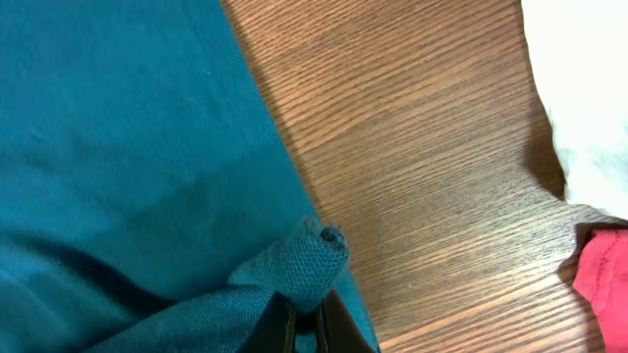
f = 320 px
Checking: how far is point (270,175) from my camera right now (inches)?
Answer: About 6.9 inches.
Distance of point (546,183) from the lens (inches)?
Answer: About 6.6 inches.
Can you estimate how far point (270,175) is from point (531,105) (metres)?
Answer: About 0.141 metres.
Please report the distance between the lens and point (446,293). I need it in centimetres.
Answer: About 17.9 centimetres.
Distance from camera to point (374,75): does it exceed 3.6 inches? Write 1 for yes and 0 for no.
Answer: 1
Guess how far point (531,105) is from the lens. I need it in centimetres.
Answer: About 16.3 centimetres.
